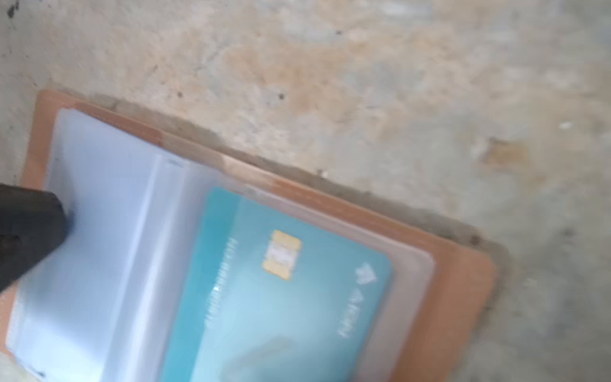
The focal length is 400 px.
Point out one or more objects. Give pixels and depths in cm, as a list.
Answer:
- teal credit card (263, 322): 11.3 cm
- card holder (461, 292): 10.9 cm

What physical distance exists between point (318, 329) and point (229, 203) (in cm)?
4.2

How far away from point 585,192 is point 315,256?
0.062 metres

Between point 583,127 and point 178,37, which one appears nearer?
point 583,127

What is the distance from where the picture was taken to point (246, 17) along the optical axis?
128 millimetres

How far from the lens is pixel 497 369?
11.0 cm

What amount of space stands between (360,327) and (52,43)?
0.493 feet

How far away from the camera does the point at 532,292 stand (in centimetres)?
10.9

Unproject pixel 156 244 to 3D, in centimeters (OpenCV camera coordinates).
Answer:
(-4.8, 1.6, 12.1)

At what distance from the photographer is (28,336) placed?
14.3 cm

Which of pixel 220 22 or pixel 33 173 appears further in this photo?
pixel 33 173

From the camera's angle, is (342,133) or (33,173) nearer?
(342,133)

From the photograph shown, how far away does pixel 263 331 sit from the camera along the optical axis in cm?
11.3

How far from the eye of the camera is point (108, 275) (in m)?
0.128

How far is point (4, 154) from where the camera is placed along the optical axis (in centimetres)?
15.7

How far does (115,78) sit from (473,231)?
0.125 m

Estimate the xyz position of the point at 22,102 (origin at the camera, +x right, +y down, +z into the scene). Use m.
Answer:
(-0.119, -0.035, 0.154)

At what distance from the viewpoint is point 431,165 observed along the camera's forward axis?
11.5 cm
